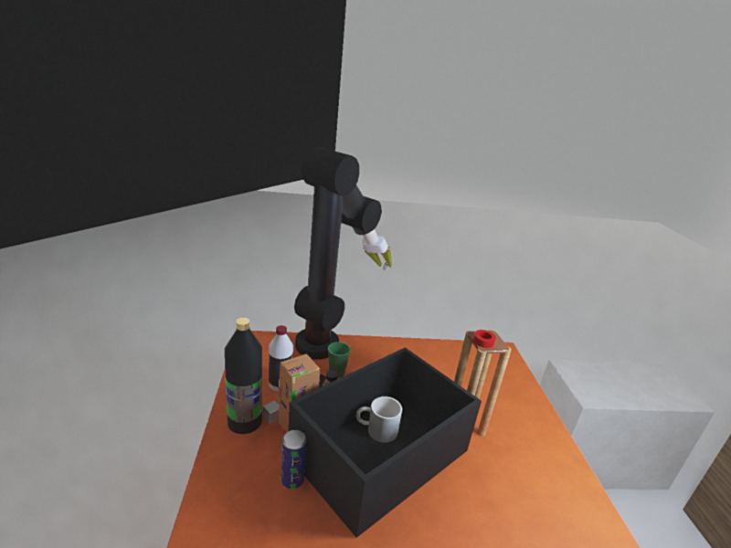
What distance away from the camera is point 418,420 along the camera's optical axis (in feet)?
4.064

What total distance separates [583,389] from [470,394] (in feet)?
3.456

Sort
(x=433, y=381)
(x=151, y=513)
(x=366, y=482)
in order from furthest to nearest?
(x=151, y=513)
(x=433, y=381)
(x=366, y=482)

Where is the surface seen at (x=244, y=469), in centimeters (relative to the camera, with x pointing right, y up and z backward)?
(-28.1, -45.5, -104.4)

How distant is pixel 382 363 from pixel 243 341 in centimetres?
37.1

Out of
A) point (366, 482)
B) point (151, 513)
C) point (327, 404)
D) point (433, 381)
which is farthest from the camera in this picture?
point (151, 513)

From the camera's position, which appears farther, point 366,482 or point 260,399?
point 260,399

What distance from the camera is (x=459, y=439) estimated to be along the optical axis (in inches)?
43.01

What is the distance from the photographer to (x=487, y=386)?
1404 millimetres

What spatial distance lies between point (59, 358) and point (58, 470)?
31.49 inches

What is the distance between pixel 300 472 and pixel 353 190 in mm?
760

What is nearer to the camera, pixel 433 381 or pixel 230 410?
pixel 230 410

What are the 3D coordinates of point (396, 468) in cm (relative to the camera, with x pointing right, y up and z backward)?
(6.3, -39.7, -91.8)

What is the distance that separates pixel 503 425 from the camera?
1262 millimetres

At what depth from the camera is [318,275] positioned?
1.334m

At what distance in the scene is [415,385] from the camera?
1.243 metres

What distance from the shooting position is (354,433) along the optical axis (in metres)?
1.174

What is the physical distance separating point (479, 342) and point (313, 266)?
526 mm

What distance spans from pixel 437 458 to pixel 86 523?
56.31 inches

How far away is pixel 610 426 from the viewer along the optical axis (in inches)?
73.16

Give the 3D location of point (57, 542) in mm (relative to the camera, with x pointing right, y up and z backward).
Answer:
(-1091, -949, -1590)

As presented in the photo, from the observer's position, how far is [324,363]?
1.425m

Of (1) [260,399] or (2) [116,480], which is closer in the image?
(1) [260,399]
